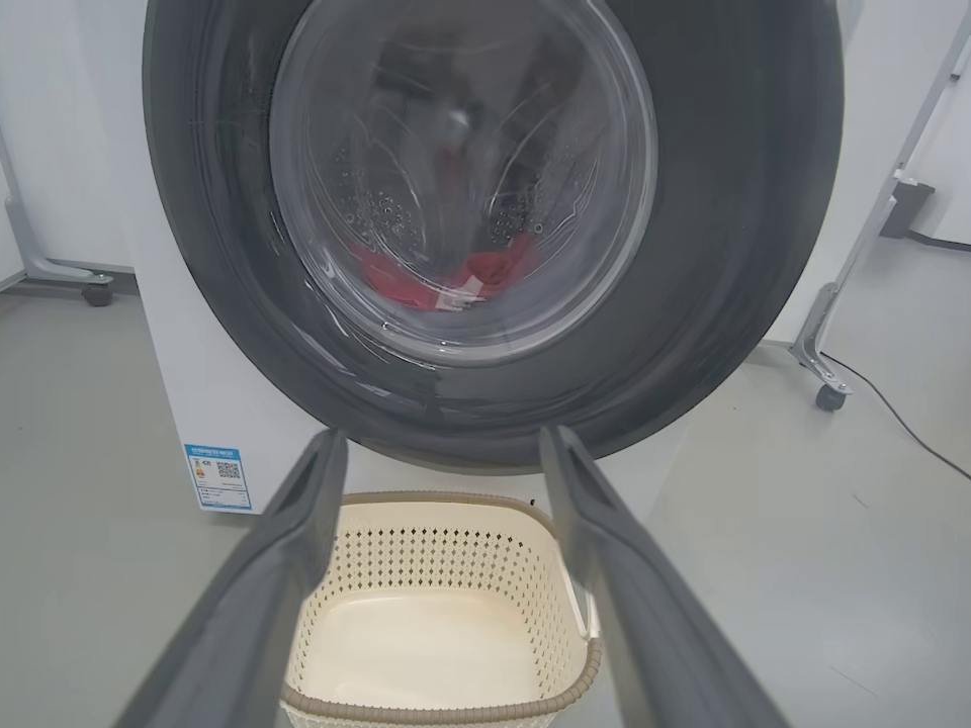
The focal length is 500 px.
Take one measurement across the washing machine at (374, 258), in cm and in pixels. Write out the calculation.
Real size ≈ 52.1 cm
Endpoints: (134, 258), (806, 258)
Size in pixels = 806 − 134 = 672 px
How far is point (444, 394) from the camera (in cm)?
44.7
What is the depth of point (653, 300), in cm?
39.9
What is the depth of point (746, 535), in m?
0.679
